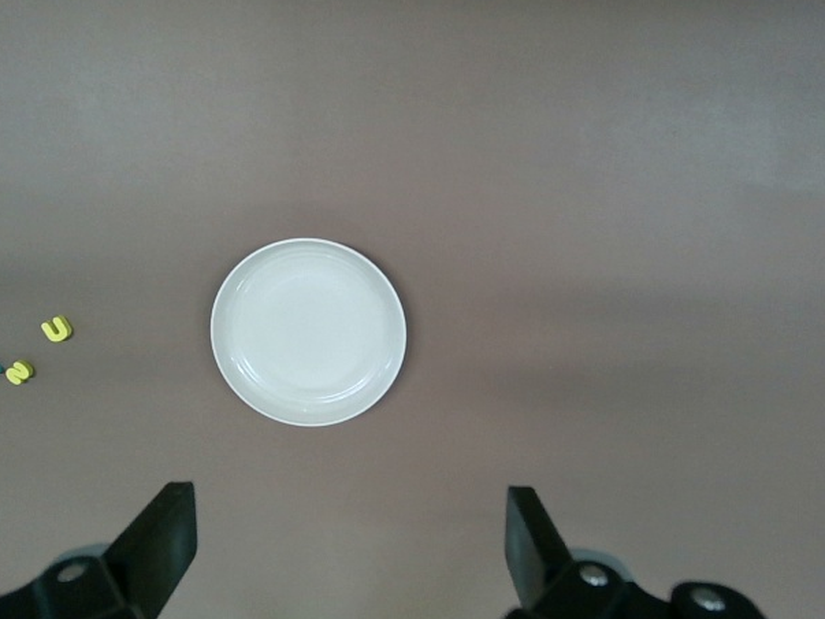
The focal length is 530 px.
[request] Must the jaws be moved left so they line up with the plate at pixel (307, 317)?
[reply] Yes.
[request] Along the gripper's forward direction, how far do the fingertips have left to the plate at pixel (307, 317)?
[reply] Approx. 15.6 inches.
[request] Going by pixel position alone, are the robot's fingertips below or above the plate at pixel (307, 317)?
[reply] Below.
